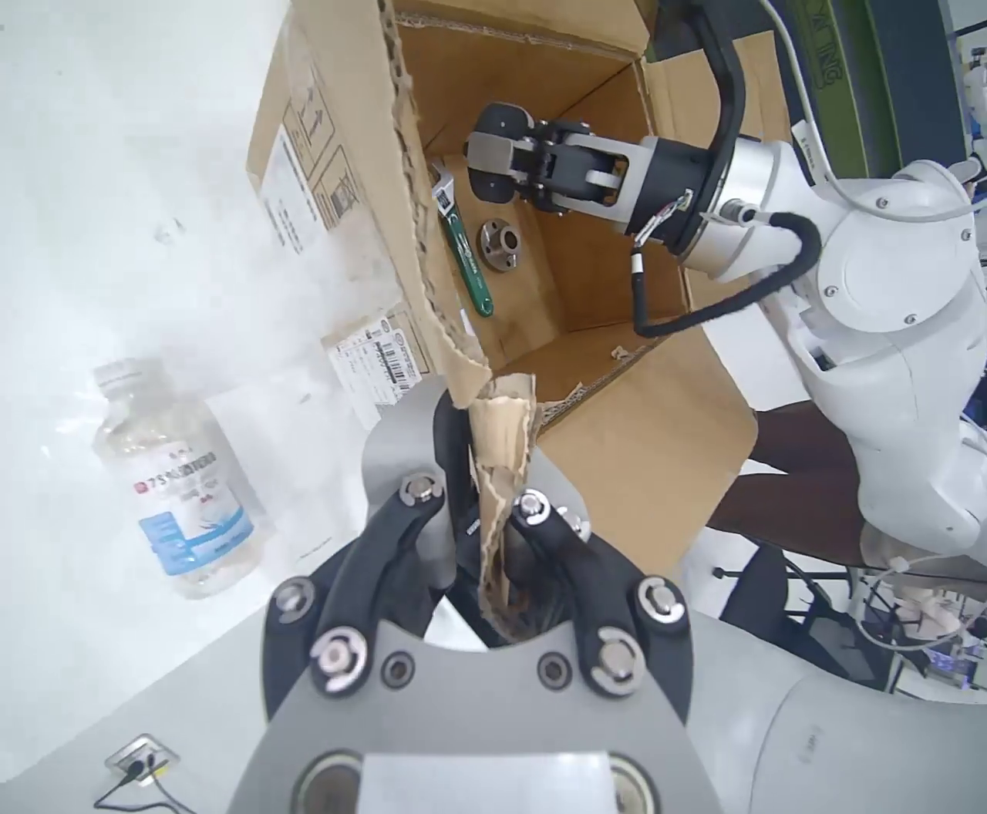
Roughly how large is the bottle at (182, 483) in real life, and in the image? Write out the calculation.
True size ≈ 19.2 cm
Edge pixels: (113, 363), (238, 579)
Apparent size = √((238 - 113)² + (579 - 363)²) = 250 px
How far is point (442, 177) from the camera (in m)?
0.353
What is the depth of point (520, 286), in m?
0.442
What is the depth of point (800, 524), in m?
0.769
